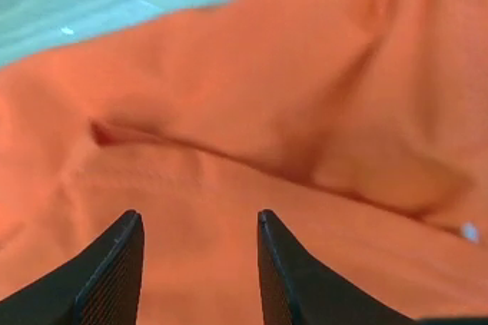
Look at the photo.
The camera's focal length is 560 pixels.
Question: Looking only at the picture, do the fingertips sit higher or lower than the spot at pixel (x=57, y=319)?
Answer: In the picture, the fingertips appear higher than the spot at pixel (x=57, y=319).

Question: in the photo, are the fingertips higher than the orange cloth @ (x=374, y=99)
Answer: No.

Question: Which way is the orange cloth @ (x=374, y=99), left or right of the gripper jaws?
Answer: Should be right.

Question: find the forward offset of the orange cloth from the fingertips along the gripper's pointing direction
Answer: The orange cloth is 39 mm ahead.

